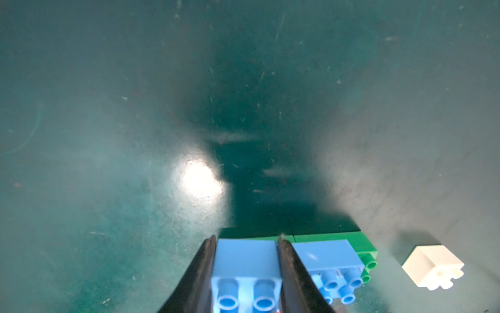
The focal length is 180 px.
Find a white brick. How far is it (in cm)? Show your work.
Pixel: (432, 267)
Opposite edges: (417, 286), (449, 249)
Apparent span = sqrt((449 - 417)^2 + (286 - 249)^2) = 49 px
Actual span: about 4.5 cm
Depth = focal length * actual span / apparent span = 180 * 4.5 / 49 = 16.5 cm
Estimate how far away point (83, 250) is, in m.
0.132
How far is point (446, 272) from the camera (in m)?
0.162
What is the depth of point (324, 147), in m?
0.115
